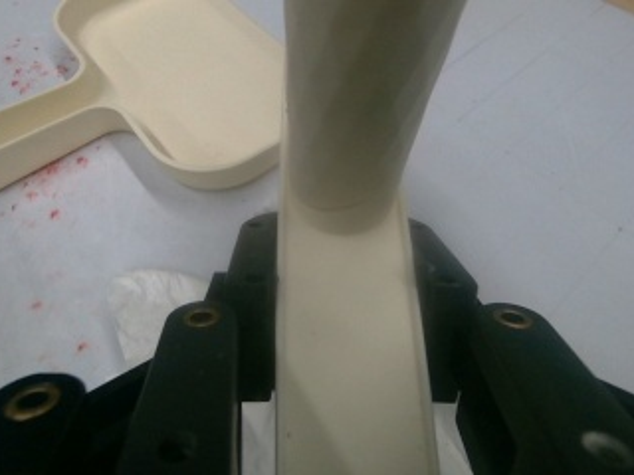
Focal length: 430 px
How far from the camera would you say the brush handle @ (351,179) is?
About 8.9cm

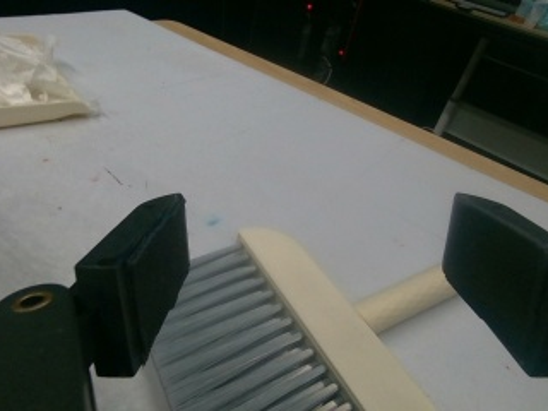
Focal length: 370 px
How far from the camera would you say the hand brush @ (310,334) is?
About 18.6cm

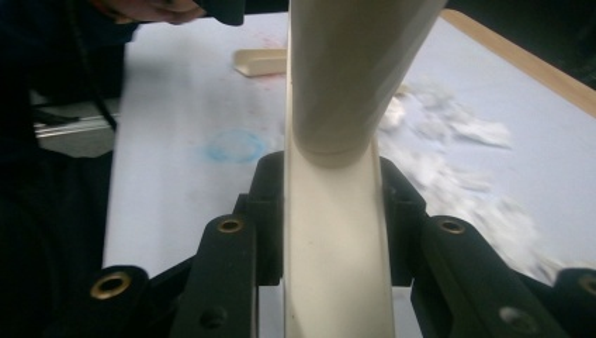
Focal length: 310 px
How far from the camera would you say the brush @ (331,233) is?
About 8.4cm

